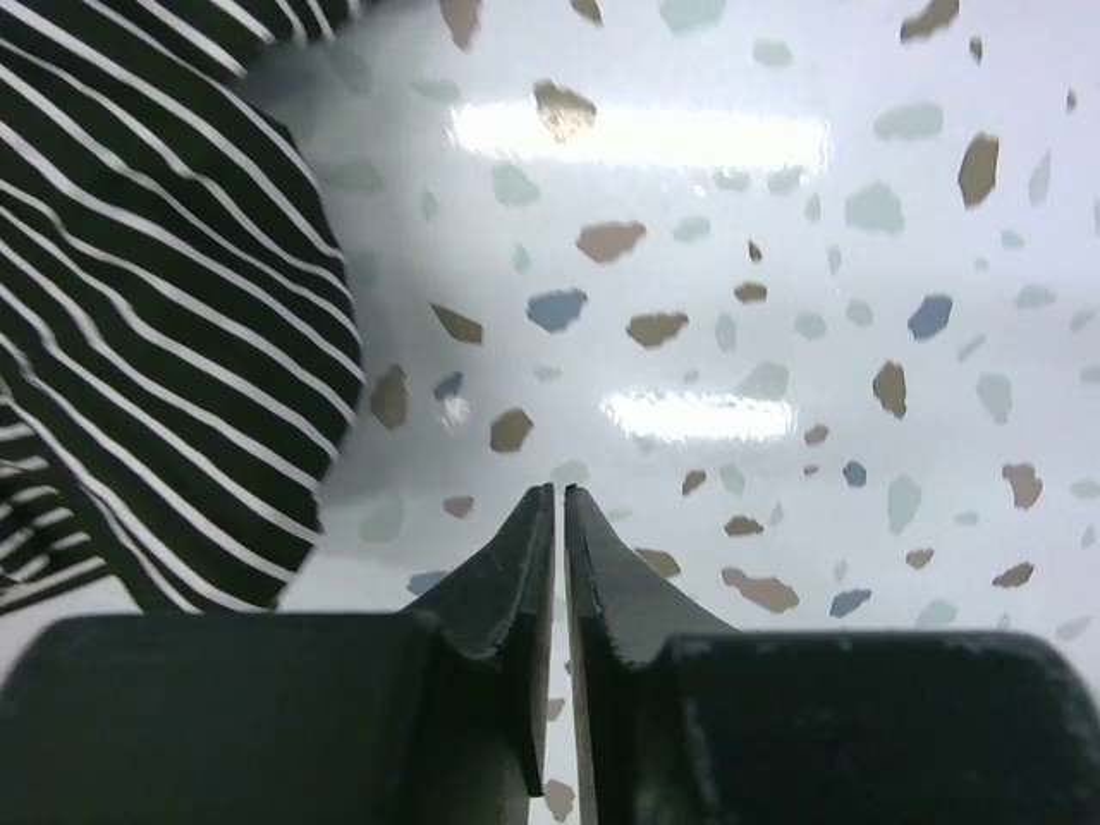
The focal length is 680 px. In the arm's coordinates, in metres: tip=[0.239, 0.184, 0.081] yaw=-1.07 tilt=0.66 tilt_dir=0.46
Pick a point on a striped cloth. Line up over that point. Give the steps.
Striped cloth: at (181, 377)
Going straight down, the gripper lands at: (553, 430)
Error right in the picture ≈ -0.082 m
Error up in the picture ≈ 0.029 m
Picture right, in the arm's axes = (cos(yaw), sin(yaw)) = (cos(-1.07), sin(-1.07)) = (0.480, -0.877)
Picture up, in the arm's axes = (-sin(yaw), cos(yaw)) = (0.877, 0.480)
Move = error right · picture right + error up · picture up = -0.082 · (0.480, -0.877) + 0.029 · (0.877, 0.480) = (-0.014, 0.086) m
New position = tip + move = (0.239, 0.184) + (-0.014, 0.086) = (0.225, 0.270) m
Length of the move = √((-0.014)² + 0.086²) = 0.087 m
Lined up before the move (within 0.02 m)? 0.087 ≥ 0.02, so no
